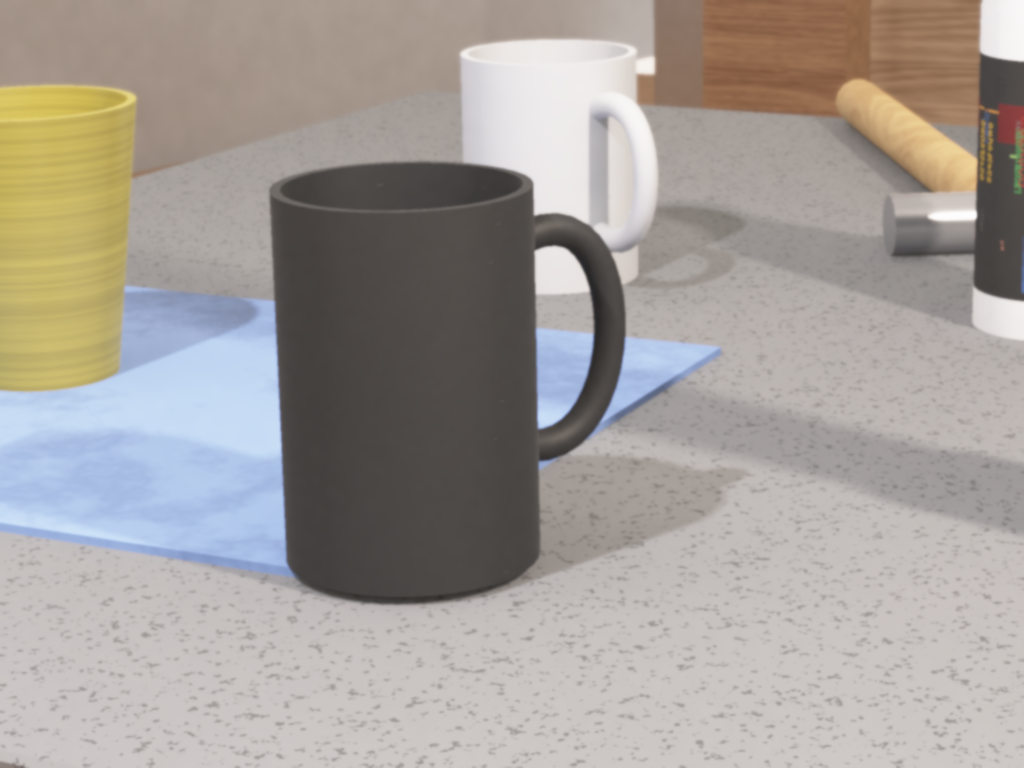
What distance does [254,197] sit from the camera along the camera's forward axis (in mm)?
1282

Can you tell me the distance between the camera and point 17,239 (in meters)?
0.907

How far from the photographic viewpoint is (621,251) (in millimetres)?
1057

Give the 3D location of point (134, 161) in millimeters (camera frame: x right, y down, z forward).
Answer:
(-695, -410, 4736)

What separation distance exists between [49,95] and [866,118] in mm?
544

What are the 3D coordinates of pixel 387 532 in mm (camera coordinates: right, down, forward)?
(-34, 41, 711)

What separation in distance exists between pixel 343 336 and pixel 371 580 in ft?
0.230

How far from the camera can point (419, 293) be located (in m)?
0.693

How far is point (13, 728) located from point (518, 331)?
0.582ft

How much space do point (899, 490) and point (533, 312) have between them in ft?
0.501

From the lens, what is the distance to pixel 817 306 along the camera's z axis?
3.417ft

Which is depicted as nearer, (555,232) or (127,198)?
(555,232)

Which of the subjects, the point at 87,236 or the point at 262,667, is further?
the point at 87,236

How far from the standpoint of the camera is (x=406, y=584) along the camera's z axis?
2.345 ft

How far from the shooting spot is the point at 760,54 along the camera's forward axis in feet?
10.591

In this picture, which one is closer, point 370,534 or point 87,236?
point 370,534

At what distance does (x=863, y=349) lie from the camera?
975 mm
